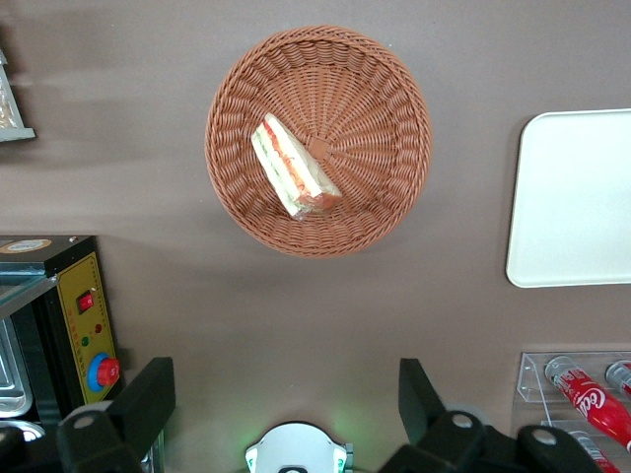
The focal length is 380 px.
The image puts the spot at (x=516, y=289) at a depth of 61.6 centimeters.
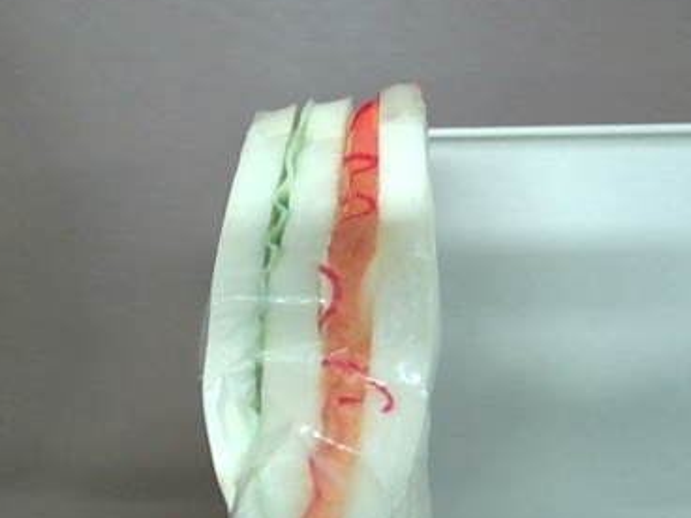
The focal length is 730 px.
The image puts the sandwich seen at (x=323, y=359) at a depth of 14.7 centimeters.
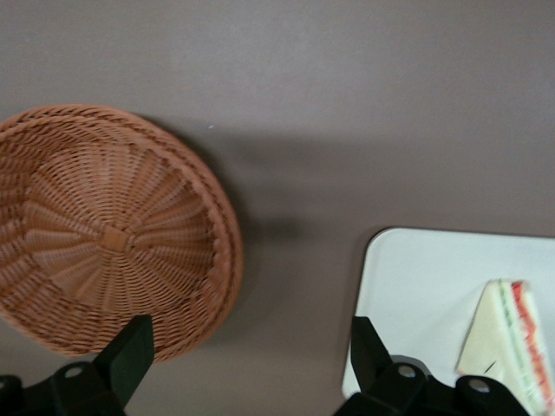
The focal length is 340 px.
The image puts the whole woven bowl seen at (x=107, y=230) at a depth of 37.5 centimeters.
